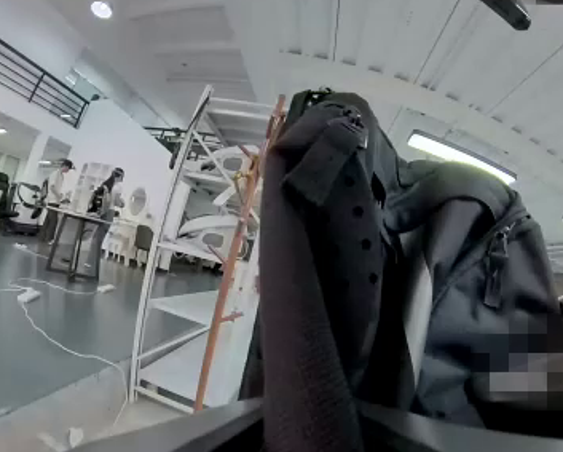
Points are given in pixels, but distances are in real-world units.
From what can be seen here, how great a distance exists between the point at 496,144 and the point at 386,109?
1.181 meters

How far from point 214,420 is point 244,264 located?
1231 mm

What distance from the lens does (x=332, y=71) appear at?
2.123m

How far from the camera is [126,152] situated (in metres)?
5.350

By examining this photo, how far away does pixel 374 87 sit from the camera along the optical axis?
2070 millimetres

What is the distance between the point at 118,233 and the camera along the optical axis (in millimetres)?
4430

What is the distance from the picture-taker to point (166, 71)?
561.7 centimetres

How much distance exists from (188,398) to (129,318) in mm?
1090

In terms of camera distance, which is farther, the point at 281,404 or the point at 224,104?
the point at 224,104

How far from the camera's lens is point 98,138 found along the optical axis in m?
5.296

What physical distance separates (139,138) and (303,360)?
683.0 cm

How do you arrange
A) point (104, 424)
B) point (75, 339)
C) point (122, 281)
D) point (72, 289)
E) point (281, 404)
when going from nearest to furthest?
point (281, 404) < point (104, 424) < point (75, 339) < point (72, 289) < point (122, 281)

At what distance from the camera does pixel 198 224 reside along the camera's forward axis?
1.387 m

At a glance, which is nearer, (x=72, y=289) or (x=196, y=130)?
(x=196, y=130)

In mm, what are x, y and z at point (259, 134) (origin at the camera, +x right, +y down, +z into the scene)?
(-156, -636, 1679)

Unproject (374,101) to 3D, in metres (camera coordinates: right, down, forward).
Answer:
(0.941, -1.347, 2.389)

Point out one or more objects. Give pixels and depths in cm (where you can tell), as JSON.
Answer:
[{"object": "thin black webbing strap", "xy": [311, 355], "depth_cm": 7.2}, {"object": "pole", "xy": [225, 285]}]

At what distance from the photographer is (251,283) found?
1207 mm
